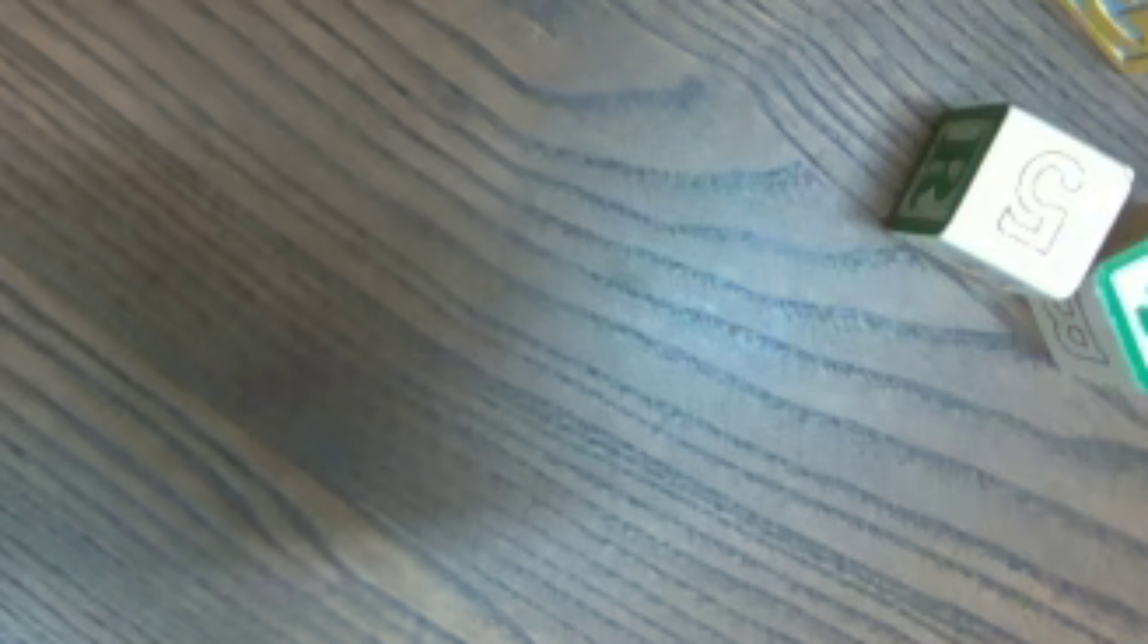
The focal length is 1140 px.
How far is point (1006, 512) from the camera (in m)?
0.264
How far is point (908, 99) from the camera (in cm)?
25.2
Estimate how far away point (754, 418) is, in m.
0.258
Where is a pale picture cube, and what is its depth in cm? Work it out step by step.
Pixel: (1013, 201)
Endpoints: (925, 154), (1100, 242)
Size in the image = √((1100 - 925)² + (242 - 154)²) = 196 px
Real size ≈ 3.9 cm
Depth = focal length · real size / size in the image = 1140 · 3.9 / 196 = 22.7 cm
